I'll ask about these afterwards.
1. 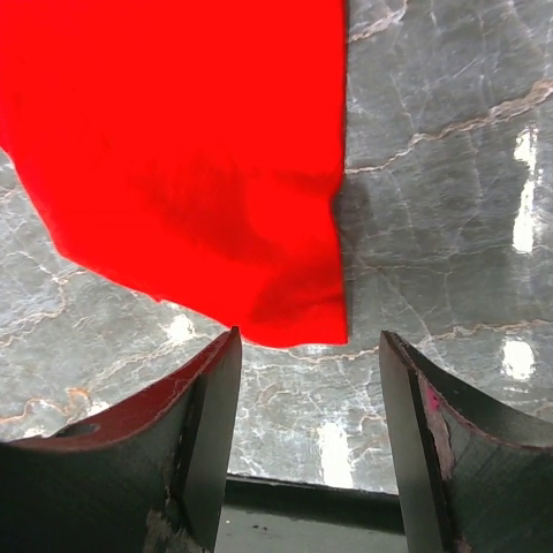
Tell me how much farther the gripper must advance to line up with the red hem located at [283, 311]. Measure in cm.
The approach depth from the fingertips to the red hem located at [283, 311] is about 2.2 cm.
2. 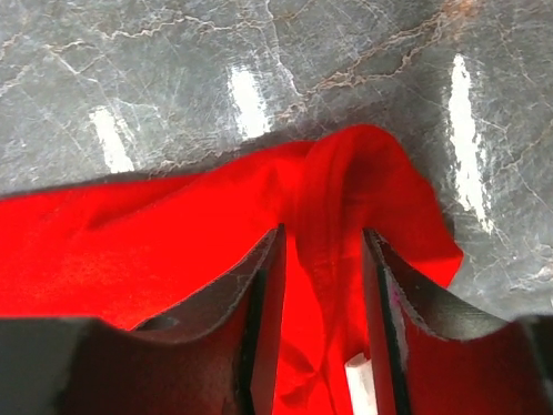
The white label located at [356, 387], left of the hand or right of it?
Measured against the claw, the white label located at [356, 387] lies right.
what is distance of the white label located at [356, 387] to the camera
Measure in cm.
By my estimate, the white label located at [356, 387] is 18.2 cm from the camera.
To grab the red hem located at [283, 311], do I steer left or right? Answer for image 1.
In the photo, the red hem located at [283, 311] is found to the left of the gripper.
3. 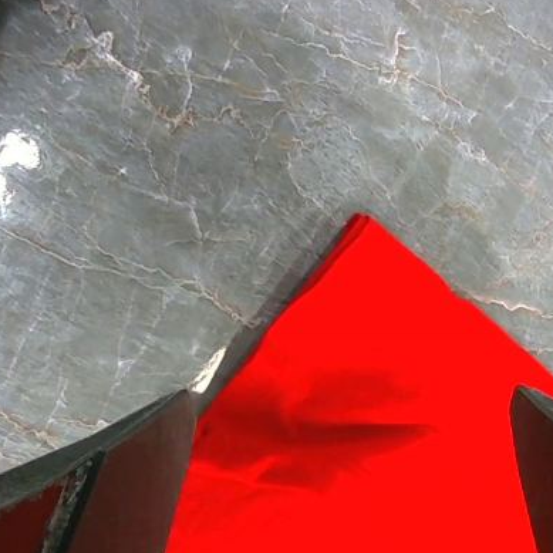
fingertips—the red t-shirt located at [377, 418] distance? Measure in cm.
Measured from the fingertips, the red t-shirt located at [377, 418] is 9.7 cm away.
